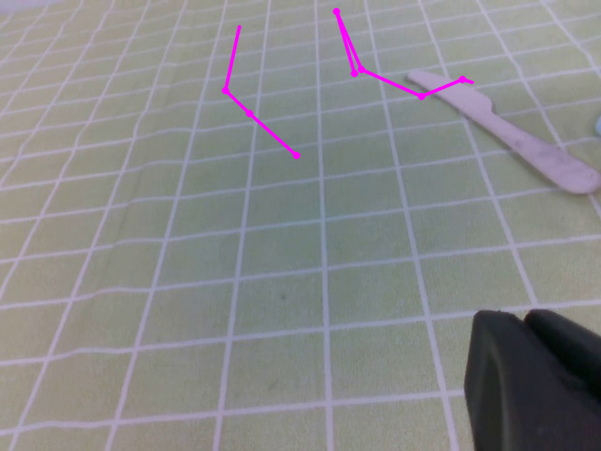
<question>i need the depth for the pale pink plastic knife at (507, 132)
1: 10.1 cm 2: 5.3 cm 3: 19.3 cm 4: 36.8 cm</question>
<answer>4</answer>
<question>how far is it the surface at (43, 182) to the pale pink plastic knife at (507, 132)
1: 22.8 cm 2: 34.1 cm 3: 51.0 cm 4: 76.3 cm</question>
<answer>2</answer>
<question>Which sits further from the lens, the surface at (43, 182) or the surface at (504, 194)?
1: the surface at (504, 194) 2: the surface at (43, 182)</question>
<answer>2</answer>
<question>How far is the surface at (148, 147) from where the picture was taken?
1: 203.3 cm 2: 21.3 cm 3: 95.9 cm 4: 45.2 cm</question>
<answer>4</answer>
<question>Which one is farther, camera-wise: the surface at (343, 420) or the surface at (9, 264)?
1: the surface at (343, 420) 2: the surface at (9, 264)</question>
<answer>2</answer>
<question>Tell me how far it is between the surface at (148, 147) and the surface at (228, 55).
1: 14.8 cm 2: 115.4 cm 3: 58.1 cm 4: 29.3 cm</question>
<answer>1</answer>
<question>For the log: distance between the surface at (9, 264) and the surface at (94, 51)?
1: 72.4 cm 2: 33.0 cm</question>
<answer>2</answer>
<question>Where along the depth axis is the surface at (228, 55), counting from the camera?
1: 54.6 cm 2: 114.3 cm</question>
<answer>1</answer>
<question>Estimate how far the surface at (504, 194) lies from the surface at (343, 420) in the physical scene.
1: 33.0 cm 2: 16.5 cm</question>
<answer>2</answer>
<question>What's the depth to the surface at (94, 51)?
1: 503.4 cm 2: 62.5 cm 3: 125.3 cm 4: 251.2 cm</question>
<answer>2</answer>
